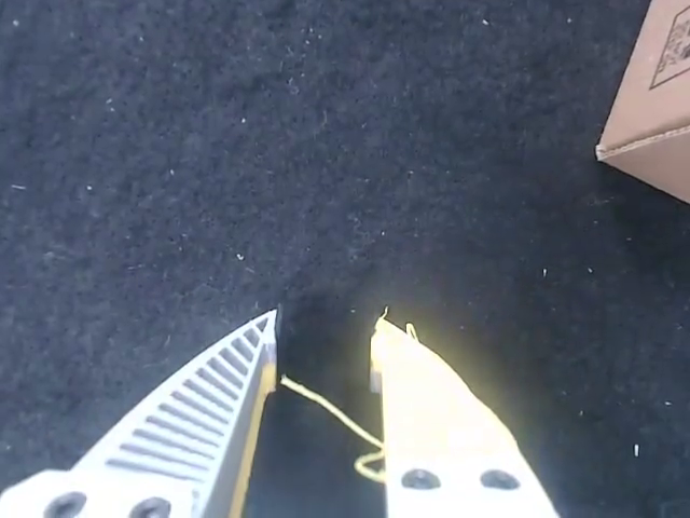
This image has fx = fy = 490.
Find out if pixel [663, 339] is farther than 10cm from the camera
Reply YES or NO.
YES.

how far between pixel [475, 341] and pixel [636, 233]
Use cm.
Around 6.2cm.

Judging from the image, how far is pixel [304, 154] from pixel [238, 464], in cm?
Around 8.5cm.

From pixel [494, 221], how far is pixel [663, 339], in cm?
Around 6.2cm.

